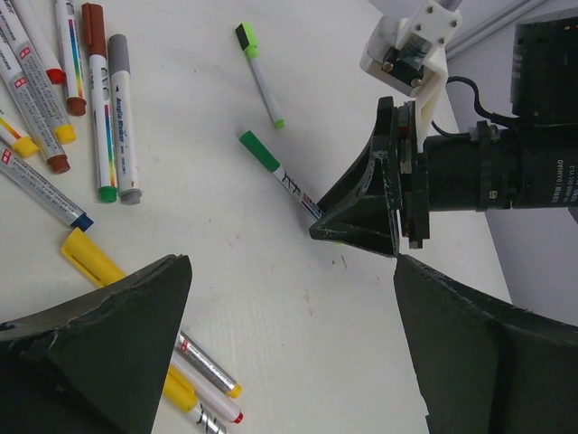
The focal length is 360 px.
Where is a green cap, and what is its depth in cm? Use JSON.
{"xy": [247, 139], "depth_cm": 30.2}
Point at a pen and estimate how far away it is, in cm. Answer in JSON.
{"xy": [93, 14], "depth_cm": 23.3}
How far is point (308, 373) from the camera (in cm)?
28.0
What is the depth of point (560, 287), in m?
0.646
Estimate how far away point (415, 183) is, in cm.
23.6
